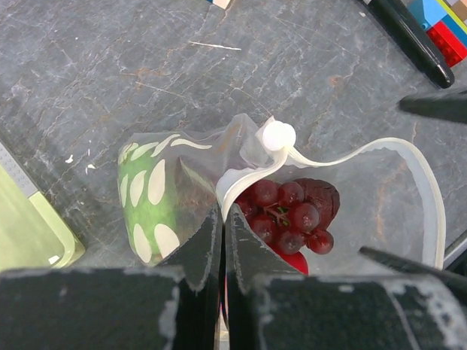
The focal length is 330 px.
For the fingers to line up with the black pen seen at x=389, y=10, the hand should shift 0.229 metres right.
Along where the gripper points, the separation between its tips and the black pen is 0.378 metres.
